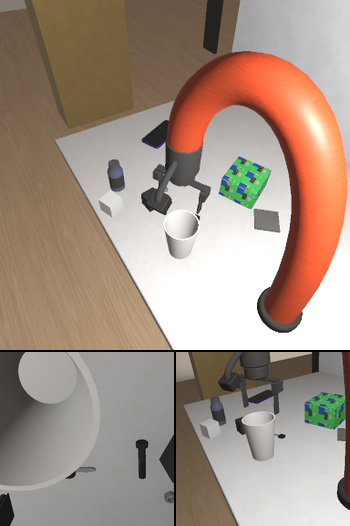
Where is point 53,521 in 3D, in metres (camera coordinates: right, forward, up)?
(-0.042, 0.263, -0.106)

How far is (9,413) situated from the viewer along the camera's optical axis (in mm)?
150

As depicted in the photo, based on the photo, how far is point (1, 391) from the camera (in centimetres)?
15.1

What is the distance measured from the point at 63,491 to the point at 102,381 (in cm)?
13.4

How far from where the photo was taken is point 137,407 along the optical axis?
19.5cm

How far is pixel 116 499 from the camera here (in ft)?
0.811

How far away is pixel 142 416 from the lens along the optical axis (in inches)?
7.83

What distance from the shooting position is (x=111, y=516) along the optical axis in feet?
0.853

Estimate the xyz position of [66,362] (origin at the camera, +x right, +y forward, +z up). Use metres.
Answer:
(-0.017, 0.174, 0.065)

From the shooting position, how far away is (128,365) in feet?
0.584

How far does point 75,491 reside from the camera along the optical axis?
24.1 cm

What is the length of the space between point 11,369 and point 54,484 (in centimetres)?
13.2

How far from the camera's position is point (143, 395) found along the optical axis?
19.0 cm

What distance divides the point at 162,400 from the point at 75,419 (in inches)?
4.00

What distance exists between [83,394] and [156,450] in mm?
125

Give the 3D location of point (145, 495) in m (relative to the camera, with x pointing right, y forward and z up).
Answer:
(0.071, 0.244, -0.068)
